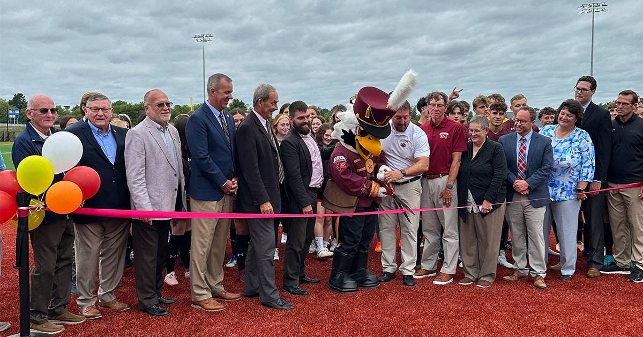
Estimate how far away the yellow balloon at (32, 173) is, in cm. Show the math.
Opposite edges: (35, 155), (35, 195)
Physical span: about 30.5 cm
Apparent span = 195 - 155 = 40 px
Focal length: about 450 px
Distance = focal length * physical span / apparent span = 450 * 30.5 / 40 = 343.1 cm
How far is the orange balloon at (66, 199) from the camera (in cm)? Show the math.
Opposite edges: (45, 197), (82, 197)
Physical span: about 29.0 cm
Apparent span = 82 - 45 = 37 px
Distance = focal length * physical span / apparent span = 450 * 29.0 / 37 = 352.7 cm
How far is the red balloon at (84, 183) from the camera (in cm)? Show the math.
Opposite edges: (71, 168), (96, 192)
Physical span: about 28.8 cm
Apparent span = sqrt((96 - 71)^2 + (192 - 168)^2) = 35 px
Distance = focal length * physical span / apparent span = 450 * 28.8 / 35 = 370.3 cm
